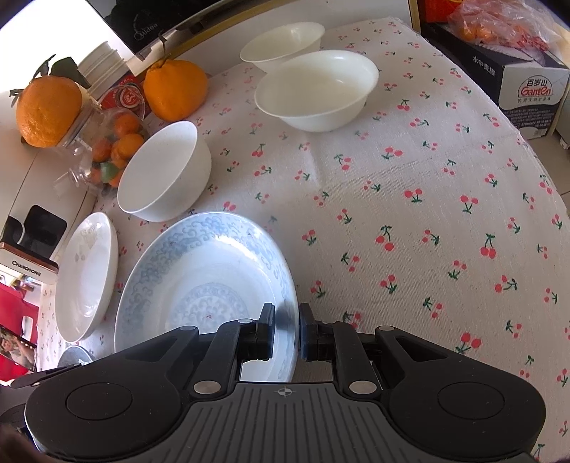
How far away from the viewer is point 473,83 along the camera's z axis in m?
0.188

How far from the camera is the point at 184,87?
0.956ft

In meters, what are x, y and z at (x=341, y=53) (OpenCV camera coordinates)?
(0.056, -0.194, 0.213)

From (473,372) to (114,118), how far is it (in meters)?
0.429

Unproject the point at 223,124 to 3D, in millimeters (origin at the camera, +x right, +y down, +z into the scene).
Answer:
(-76, -148, 296)

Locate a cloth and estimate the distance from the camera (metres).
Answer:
(409, 213), 0.175 metres

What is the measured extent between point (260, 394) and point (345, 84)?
269mm

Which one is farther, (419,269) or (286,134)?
(286,134)

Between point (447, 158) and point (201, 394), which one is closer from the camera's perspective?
point (201, 394)

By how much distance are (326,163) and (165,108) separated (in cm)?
24.7

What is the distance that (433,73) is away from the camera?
211 mm

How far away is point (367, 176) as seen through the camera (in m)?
0.198

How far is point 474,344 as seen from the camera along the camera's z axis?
126 mm

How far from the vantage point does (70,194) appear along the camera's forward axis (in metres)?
0.307

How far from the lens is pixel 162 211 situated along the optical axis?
0.729ft

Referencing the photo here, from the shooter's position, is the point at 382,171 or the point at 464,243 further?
the point at 382,171

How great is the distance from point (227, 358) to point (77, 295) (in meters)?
0.362

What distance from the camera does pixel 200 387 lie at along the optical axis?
5.6 cm
